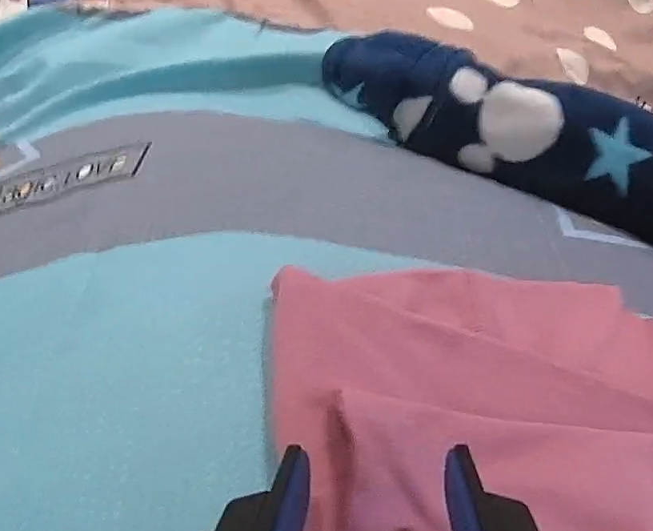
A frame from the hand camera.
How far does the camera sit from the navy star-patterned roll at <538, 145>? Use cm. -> Close to 32.6cm.
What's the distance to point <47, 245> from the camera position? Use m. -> I'd say 0.243m.
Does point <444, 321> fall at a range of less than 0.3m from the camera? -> Yes.
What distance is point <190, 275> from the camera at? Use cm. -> Roughly 20.5cm from the viewpoint.
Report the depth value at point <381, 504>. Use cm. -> Roughly 12.1cm from the viewpoint.
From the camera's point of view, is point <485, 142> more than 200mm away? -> Yes.
